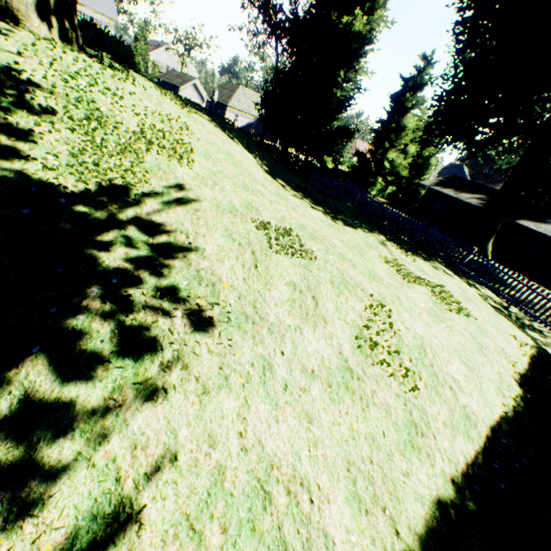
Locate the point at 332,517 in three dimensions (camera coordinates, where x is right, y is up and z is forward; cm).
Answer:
(71, -299, 340)

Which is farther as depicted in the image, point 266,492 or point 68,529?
point 266,492

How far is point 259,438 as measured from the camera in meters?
3.41

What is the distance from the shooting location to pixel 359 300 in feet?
18.5

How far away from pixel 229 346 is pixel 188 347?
1.82 ft

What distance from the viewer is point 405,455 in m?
4.37

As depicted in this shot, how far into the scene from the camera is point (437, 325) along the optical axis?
6668 mm

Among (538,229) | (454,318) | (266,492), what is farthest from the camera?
(538,229)

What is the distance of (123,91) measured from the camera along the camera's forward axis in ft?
24.6

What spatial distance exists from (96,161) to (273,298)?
437 cm

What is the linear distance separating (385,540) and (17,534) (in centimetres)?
393

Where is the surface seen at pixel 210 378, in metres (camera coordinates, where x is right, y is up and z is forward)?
(-0.82, -1.30, 3.49)

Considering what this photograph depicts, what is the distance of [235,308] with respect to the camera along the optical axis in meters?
4.45

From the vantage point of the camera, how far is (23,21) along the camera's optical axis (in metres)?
6.98

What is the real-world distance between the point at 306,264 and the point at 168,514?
4236mm

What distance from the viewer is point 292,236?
258 inches

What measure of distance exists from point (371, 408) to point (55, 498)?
13.1ft

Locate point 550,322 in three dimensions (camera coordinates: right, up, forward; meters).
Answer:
(11.08, -1.89, 11.09)

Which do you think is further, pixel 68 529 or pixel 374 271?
pixel 374 271

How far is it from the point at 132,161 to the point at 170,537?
20.1 feet

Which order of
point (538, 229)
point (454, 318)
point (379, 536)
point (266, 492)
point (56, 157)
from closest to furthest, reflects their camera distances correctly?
point (266, 492)
point (379, 536)
point (56, 157)
point (454, 318)
point (538, 229)

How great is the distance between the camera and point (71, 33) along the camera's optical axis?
26.9 feet

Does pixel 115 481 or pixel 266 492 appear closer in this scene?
pixel 115 481
